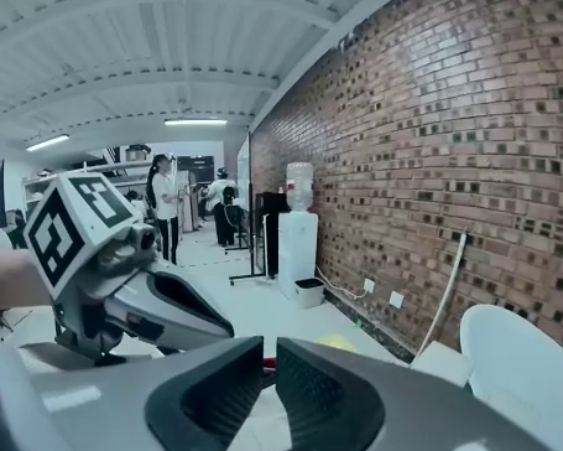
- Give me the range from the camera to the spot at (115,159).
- 5.216 meters
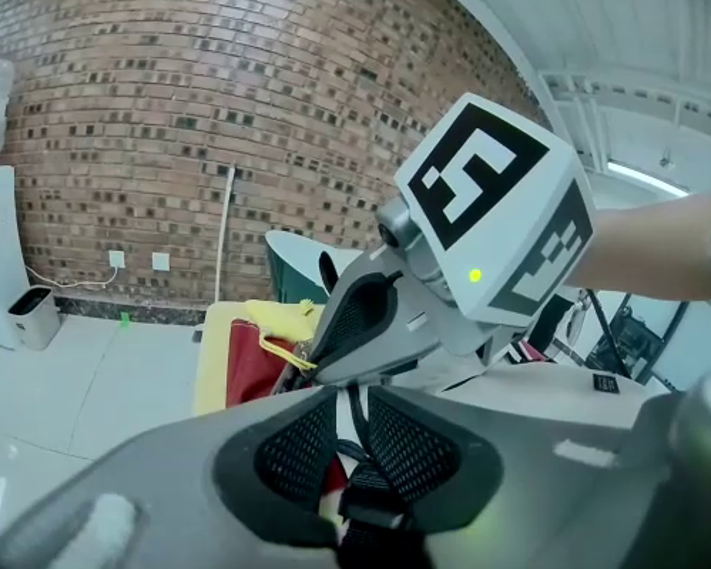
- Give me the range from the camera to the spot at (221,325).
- 0.223 meters
